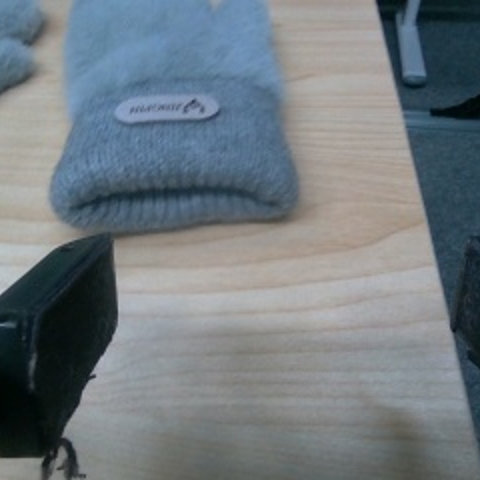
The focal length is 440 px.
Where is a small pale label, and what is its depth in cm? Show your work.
Pixel: (163, 107)
Edge pixels: (114, 110), (218, 106)
Size in the image = sqrt((218 - 114)**2 + (110 - 106)**2) = 104 px
Physical size ~ 3.8 cm
Distance from the camera = focal length * physical size / size in the image = 440 * 3.8 / 104 = 16.1 cm
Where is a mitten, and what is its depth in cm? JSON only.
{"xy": [175, 163], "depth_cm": 14.1}
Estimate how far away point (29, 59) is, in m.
0.24
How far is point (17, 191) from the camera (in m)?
0.18
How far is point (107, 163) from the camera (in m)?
0.14
